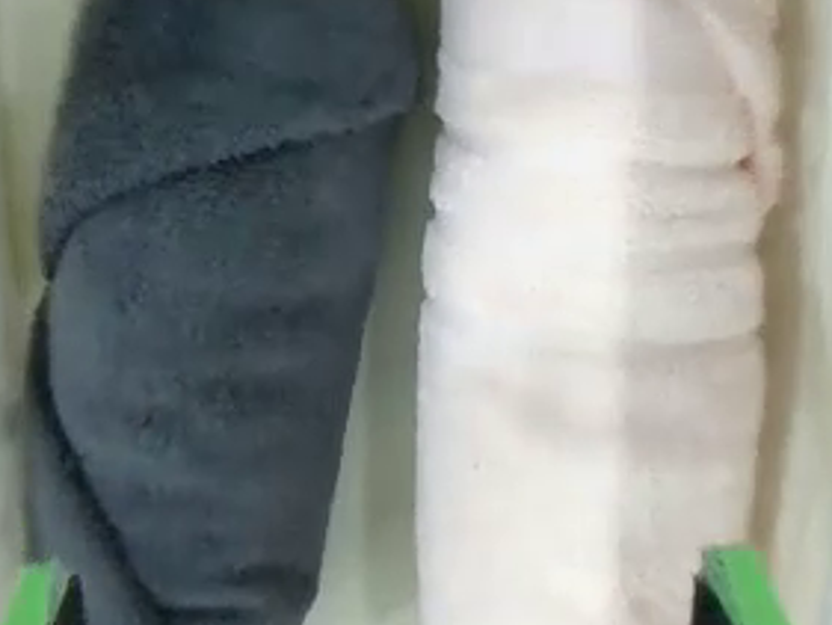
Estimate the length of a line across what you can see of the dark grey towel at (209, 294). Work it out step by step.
Real size ≈ 7.4 cm
Endpoints: (44, 260), (362, 327)
Size in pixels = sqrt((362 - 44)^2 + (327 - 260)^2) = 325 px
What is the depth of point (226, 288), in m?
0.22
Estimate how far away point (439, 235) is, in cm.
22.8
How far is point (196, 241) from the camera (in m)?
0.22
